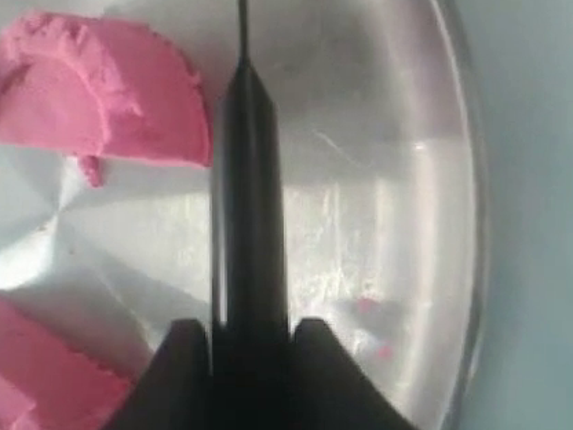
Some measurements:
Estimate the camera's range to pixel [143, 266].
20.4 cm
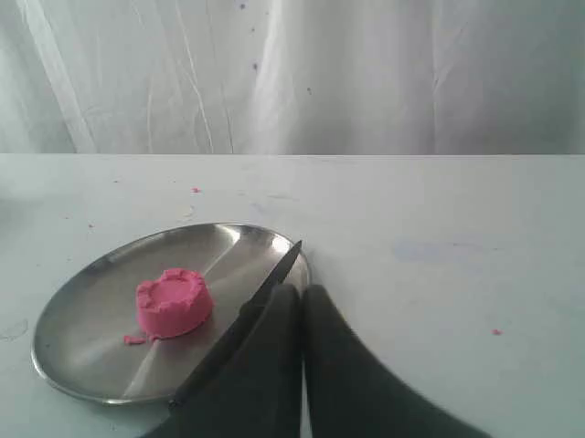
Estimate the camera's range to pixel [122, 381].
37.5 cm
